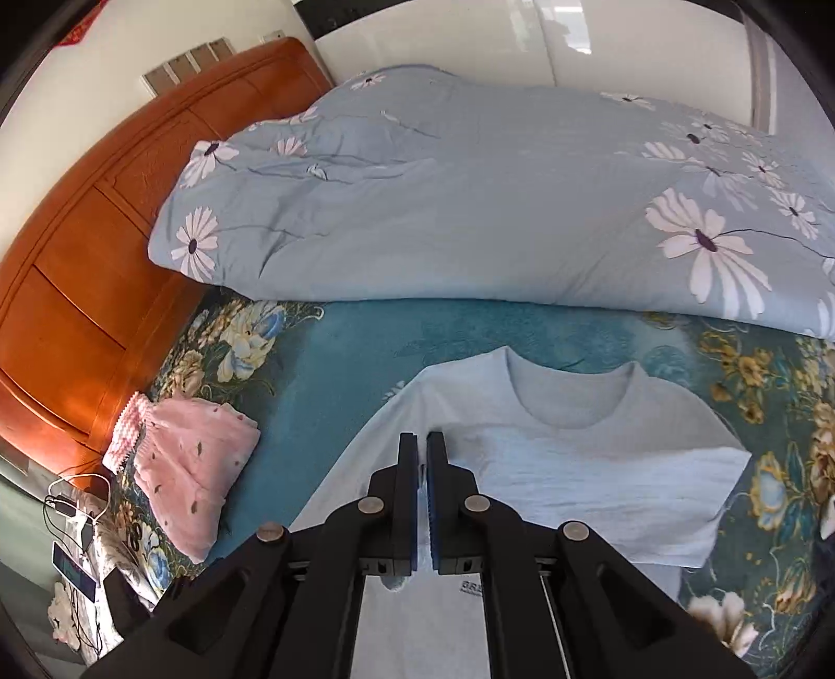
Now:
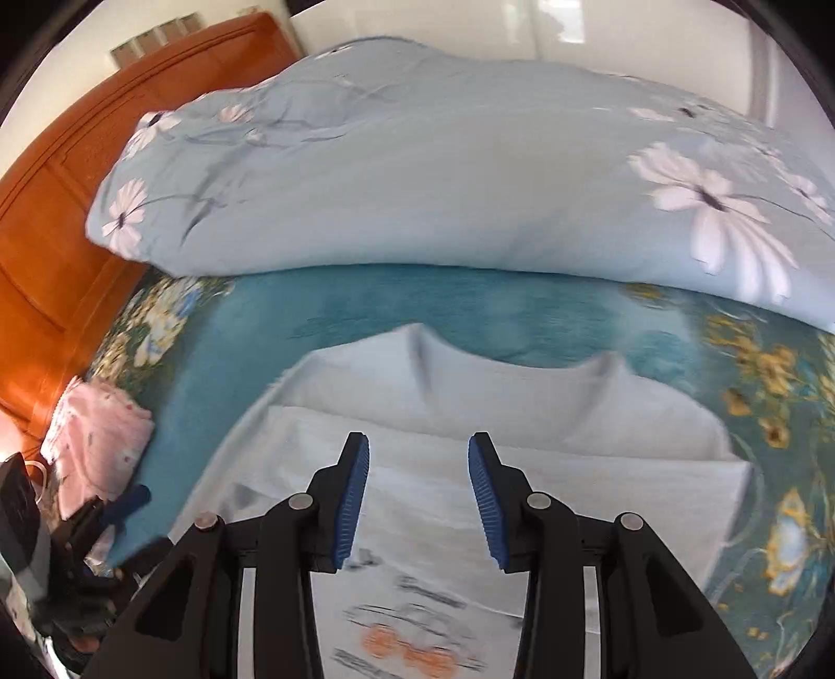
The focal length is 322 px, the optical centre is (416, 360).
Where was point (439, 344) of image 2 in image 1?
[522, 360]
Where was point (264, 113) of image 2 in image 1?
[319, 147]
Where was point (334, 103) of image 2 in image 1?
[384, 139]
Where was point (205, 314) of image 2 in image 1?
[298, 334]
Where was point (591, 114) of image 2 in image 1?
[614, 159]
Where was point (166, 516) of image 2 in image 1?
[283, 513]
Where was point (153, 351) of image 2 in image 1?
[241, 367]
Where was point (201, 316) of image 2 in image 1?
[293, 336]
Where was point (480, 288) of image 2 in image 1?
[543, 318]
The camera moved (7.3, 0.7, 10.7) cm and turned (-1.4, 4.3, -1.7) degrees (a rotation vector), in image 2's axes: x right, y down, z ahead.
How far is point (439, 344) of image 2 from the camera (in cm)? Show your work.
In image 1: (522, 360)
Lens distortion: small
Without the rotation = (522, 360) rotated by (1.4, -4.3, 1.7) degrees = (496, 355)
Parallax in x = 496 - 439 = 57 px
Pixels from centre = 496 - 416 = 80 px
Depth = (focal length × move right - pixels from centre × move ahead) / parallax = (322 × 7.3 - 80 × 10.7) / 57 = (2350.6 - 856) / 57 = 1494.6 / 57 = 26.2 cm
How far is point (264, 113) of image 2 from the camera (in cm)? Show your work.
In image 1: (319, 147)
Lens distortion: too large to triangulate
Estimated depth ≈ 49.8 cm
